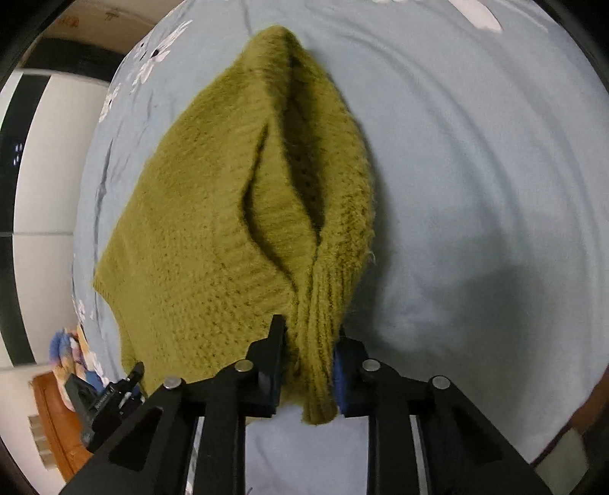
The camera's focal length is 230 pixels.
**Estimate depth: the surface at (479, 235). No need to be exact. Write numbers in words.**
nine centimetres

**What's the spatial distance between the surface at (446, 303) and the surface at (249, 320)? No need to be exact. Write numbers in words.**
ten centimetres

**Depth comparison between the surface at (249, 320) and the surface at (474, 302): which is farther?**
the surface at (249, 320)

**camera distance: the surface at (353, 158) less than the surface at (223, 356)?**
yes

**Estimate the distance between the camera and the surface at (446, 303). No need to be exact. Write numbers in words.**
ten centimetres

